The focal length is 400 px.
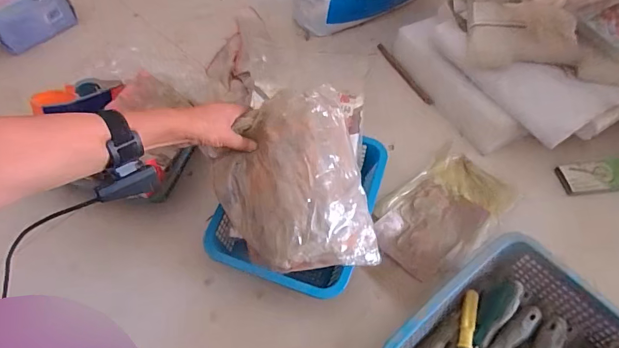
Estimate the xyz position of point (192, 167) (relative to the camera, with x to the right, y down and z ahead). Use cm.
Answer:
(-21.5, -1.1, 72.3)

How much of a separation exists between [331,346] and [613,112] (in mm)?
576

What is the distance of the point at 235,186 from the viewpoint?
55.6 cm

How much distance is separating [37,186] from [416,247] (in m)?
0.508

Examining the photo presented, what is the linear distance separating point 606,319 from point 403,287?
0.253 metres

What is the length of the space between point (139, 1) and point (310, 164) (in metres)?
0.861

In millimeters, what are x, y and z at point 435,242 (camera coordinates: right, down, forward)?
(198, 109, 634)

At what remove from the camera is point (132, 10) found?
1.025 meters

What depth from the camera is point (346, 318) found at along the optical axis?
0.580 meters

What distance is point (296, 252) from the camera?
50.6 cm

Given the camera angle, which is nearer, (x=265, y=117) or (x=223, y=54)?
(x=265, y=117)

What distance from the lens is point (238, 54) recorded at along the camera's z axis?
0.839 m

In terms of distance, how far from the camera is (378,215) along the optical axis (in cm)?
65.3

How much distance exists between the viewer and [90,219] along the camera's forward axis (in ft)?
2.238

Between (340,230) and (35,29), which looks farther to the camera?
(35,29)

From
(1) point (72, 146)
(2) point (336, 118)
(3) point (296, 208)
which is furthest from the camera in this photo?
(2) point (336, 118)

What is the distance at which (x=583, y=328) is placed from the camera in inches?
21.36

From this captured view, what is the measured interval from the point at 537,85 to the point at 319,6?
46.6 cm

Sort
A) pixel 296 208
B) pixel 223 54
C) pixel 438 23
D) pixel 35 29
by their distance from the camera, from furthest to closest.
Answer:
pixel 35 29 → pixel 223 54 → pixel 438 23 → pixel 296 208

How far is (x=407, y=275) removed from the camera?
59.9 centimetres

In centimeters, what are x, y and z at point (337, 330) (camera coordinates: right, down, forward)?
(4.0, 22.5, 57.0)

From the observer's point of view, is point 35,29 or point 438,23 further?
point 35,29

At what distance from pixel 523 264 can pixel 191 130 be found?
19.41 inches
